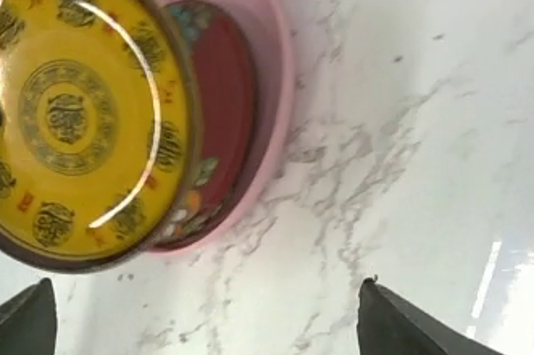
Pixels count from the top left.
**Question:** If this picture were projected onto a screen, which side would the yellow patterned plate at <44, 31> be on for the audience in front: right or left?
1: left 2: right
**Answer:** 1: left

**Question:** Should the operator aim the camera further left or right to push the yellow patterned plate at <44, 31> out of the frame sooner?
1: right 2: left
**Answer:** 1: right

